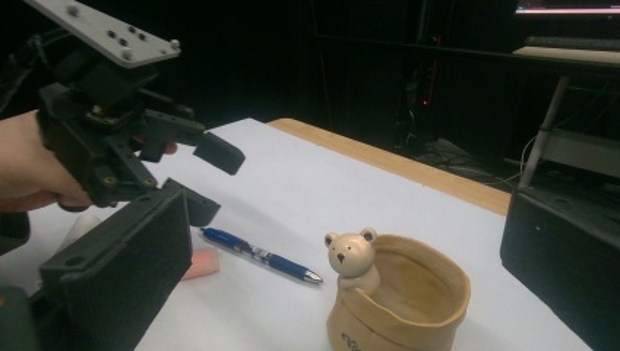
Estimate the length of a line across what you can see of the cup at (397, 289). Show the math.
Physical span ≈ 7.7 cm
Endpoints: (338, 289), (470, 289)
Apparent span = 470 − 338 = 132 px
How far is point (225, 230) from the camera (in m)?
0.352
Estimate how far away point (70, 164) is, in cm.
19.7
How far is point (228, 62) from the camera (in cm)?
117.7
